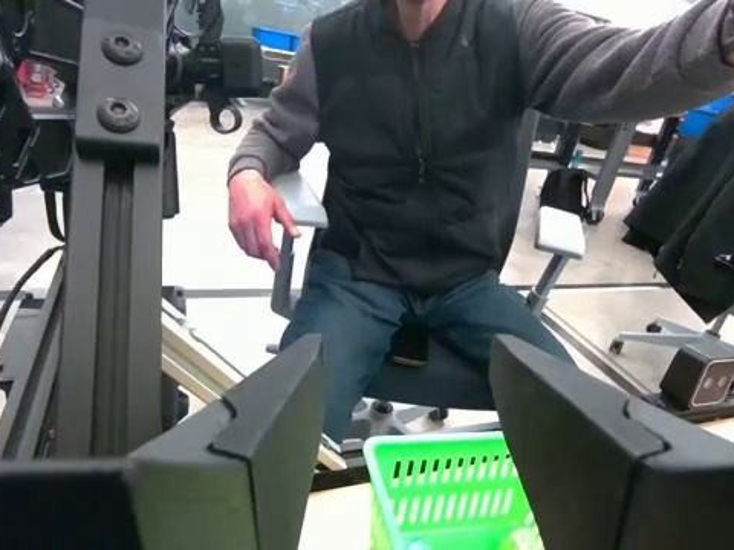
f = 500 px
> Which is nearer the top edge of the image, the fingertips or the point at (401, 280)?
The point at (401, 280)
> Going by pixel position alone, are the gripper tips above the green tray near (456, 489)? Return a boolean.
True
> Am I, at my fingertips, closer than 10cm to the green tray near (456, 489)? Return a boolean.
False
